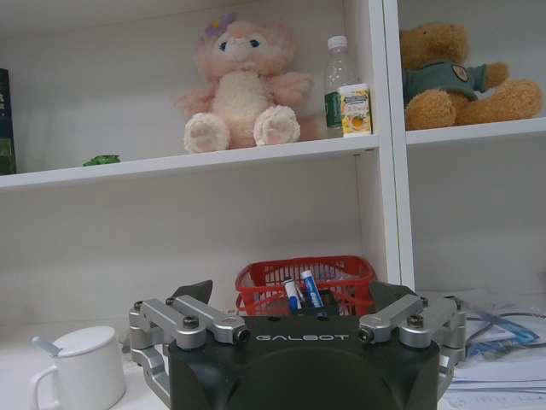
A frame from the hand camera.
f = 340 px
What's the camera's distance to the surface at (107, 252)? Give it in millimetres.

I'd estimate 788 mm.

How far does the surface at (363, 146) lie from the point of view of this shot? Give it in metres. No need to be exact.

Its depth is about 0.48 m.

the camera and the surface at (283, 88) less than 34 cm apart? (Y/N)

N

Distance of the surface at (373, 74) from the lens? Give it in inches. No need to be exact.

Maybe 19 in.

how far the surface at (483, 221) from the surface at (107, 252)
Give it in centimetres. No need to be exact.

approx 84 cm

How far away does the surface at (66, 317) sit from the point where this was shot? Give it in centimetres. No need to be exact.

Estimated at 82 cm.

